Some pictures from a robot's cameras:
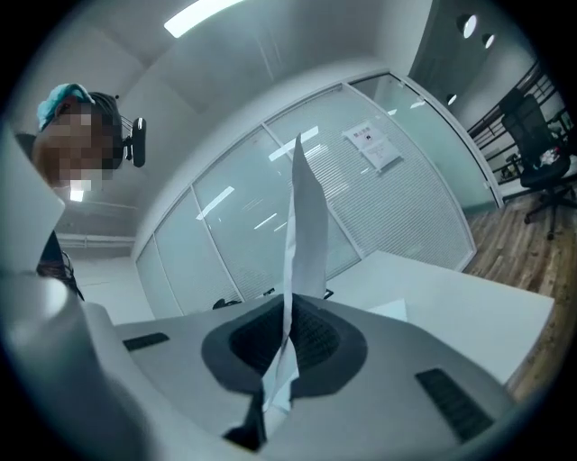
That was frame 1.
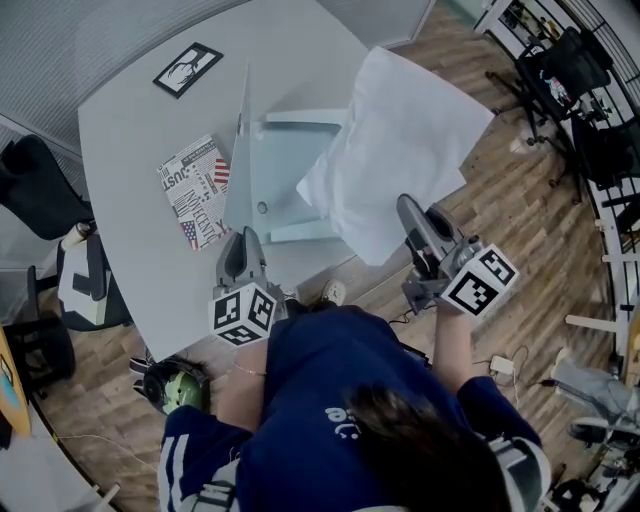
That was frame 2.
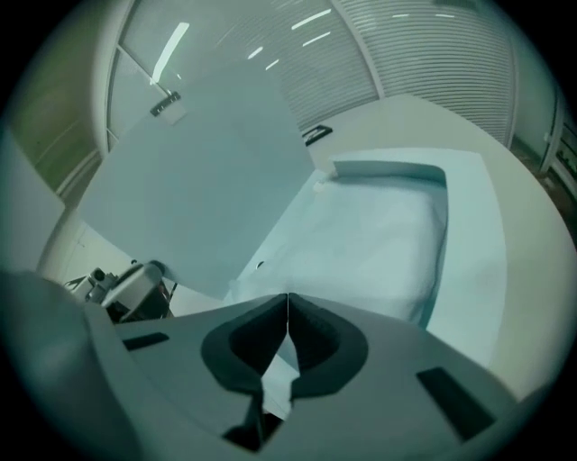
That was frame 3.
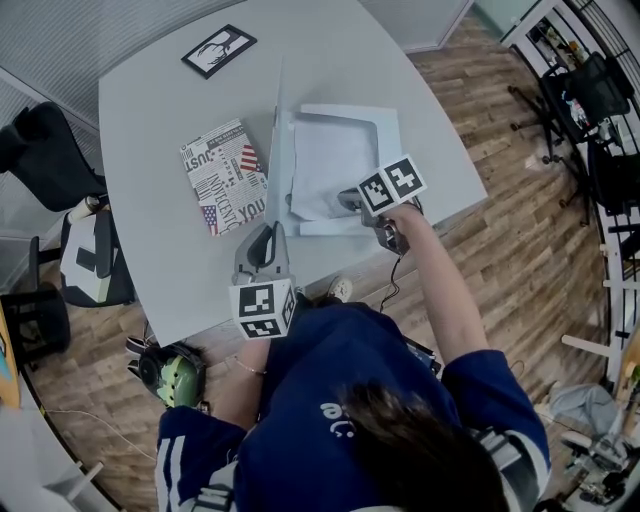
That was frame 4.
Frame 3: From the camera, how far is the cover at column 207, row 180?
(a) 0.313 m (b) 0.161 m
b
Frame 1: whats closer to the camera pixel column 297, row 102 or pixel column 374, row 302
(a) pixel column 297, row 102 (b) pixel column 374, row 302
b
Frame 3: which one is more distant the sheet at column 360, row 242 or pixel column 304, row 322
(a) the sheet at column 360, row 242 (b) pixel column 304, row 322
a
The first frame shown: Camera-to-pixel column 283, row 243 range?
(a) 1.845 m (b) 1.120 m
b
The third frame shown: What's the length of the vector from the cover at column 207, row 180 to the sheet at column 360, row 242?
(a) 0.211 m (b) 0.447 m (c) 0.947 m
a
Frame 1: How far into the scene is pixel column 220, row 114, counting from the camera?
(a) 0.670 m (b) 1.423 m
b
